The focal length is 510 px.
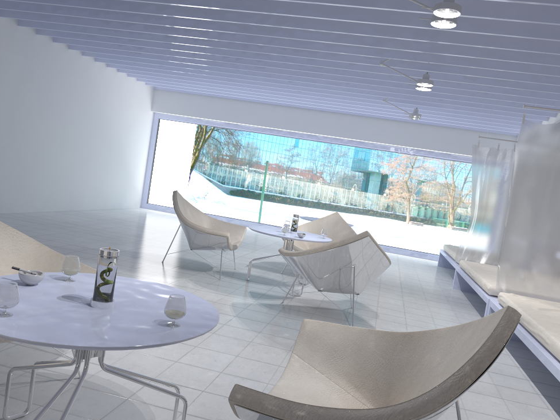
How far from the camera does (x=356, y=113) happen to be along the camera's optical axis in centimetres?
950

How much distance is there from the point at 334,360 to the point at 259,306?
2.13 m

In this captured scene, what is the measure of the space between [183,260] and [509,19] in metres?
3.80

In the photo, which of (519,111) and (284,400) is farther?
(519,111)

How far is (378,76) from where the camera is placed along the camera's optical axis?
6.32 metres

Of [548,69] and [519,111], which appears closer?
[548,69]

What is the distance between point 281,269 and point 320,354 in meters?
3.97

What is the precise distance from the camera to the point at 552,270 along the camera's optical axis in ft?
13.9

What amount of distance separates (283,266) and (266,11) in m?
2.99

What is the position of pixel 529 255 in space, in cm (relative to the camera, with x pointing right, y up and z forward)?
(212, -38, 430)

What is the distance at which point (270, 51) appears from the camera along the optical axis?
232 inches

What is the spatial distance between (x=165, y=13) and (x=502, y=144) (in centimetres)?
648

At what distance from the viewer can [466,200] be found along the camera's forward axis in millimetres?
10832

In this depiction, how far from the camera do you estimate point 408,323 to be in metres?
4.30

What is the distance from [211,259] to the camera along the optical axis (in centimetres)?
589

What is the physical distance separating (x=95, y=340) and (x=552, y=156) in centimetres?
410

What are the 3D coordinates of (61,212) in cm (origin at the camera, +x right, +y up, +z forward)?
(-340, -4, 793)

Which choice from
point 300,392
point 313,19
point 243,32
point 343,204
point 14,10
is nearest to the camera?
point 300,392

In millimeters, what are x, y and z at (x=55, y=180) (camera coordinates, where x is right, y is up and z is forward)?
(-3439, 457, 7836)

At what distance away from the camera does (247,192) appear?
11851 millimetres

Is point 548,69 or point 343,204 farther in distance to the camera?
point 343,204

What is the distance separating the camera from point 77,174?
834 cm

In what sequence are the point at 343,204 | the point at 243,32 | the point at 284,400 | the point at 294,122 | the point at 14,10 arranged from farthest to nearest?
the point at 343,204, the point at 294,122, the point at 14,10, the point at 243,32, the point at 284,400
